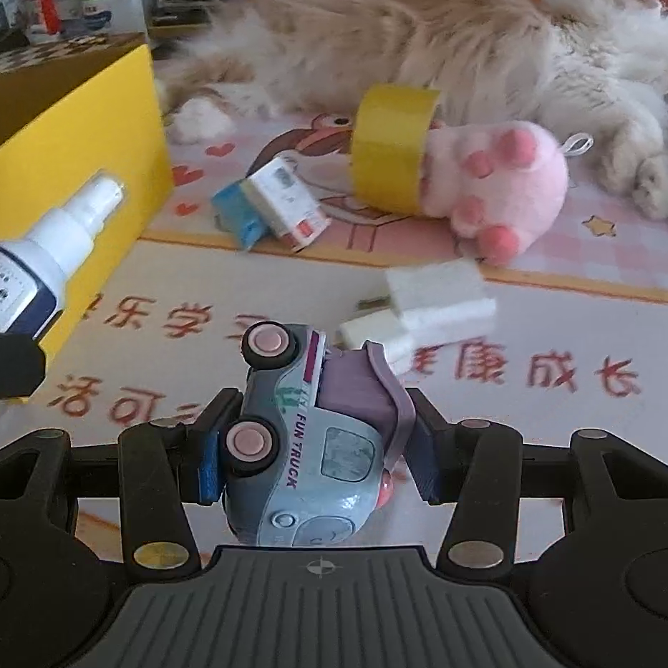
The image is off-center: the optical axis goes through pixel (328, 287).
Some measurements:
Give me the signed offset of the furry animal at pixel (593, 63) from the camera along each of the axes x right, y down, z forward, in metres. (0.231, -0.175, 0.381)
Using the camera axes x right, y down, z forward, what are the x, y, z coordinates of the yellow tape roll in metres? (0.039, -0.069, 0.298)
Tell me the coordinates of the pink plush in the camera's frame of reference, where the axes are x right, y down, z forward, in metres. (0.101, -0.052, 0.284)
